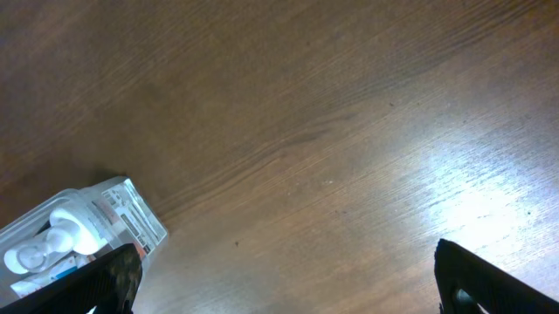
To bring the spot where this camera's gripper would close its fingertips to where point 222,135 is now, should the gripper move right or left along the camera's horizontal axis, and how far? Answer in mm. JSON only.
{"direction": "left", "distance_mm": 69}

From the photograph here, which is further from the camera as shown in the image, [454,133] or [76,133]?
[76,133]

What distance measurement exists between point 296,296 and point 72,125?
39.0cm

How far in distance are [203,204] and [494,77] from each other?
386 mm

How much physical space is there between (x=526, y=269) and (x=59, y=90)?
2.145ft

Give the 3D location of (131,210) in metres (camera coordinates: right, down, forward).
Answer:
(-0.182, 0.068, 0.352)

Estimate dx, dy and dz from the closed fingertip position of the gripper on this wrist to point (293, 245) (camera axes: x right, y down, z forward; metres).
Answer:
(0.023, 0.088, 0.294)

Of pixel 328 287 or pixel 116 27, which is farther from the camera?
pixel 328 287

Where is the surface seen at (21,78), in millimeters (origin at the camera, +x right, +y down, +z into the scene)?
(-333, -101, 366)

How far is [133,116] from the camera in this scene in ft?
1.194

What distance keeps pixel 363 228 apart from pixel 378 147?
11.1cm

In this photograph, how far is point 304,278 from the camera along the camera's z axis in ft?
1.309

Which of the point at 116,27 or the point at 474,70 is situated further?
the point at 116,27

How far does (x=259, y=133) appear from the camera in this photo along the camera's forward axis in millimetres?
356

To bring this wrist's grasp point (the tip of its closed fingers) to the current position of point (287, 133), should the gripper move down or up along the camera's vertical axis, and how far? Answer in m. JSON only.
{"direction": "up", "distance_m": 0.063}

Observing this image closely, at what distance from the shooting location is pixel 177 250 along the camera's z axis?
1.330 ft

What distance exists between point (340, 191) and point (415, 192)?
0.094 metres

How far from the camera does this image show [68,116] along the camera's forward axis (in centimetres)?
37.2

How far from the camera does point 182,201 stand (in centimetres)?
38.6

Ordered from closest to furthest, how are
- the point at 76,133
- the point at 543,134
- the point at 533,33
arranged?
1. the point at 533,33
2. the point at 543,134
3. the point at 76,133

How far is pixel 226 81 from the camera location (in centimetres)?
34.5

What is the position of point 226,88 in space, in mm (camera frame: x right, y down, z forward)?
(-62, -83, 347)

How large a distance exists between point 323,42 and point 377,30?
0.062 metres

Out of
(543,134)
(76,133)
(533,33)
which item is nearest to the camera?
(533,33)

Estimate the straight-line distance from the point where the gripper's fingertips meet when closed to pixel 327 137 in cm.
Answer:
27.0

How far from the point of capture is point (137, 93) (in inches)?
14.06

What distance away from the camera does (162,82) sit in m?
0.351
